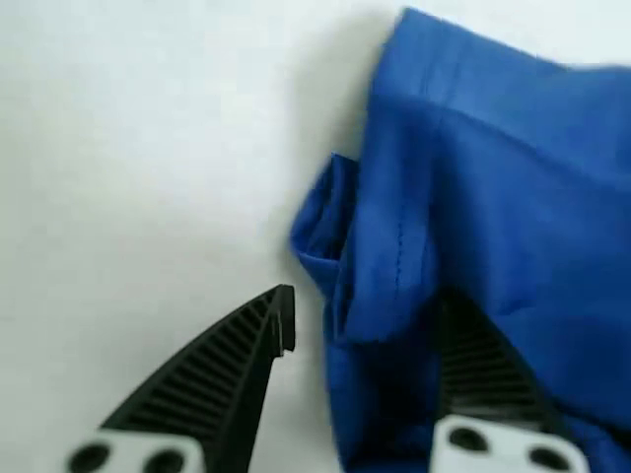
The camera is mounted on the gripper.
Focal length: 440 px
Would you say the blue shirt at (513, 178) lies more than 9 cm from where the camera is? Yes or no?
Yes
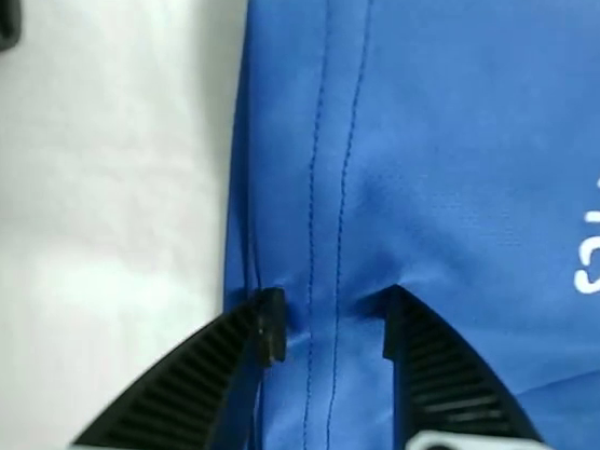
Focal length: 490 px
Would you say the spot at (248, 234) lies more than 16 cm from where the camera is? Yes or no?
No
